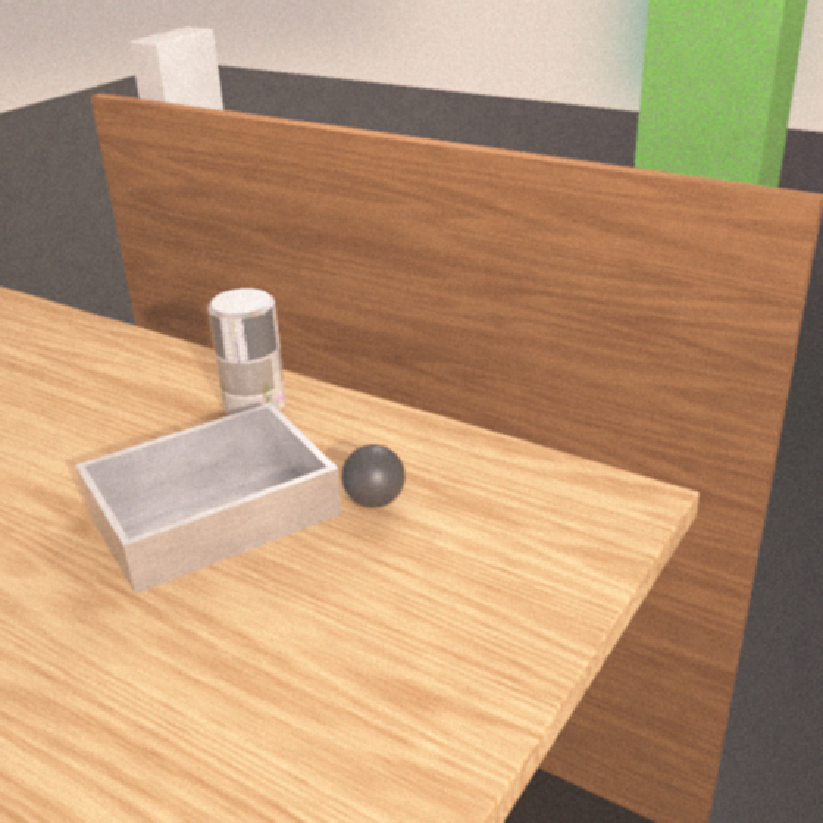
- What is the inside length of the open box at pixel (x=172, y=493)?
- around 7 inches
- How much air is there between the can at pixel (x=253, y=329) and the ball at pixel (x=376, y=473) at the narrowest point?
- around 6 inches
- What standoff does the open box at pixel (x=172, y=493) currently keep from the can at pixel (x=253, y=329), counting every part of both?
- around 2 inches
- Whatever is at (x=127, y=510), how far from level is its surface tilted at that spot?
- around 0°
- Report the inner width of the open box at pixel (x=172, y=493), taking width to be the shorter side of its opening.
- around 5 inches
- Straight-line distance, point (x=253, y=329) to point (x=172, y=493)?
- around 7 inches
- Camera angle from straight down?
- around 59°
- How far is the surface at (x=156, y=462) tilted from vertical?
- around 0°
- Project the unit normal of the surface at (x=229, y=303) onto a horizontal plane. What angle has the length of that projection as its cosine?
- around 90°
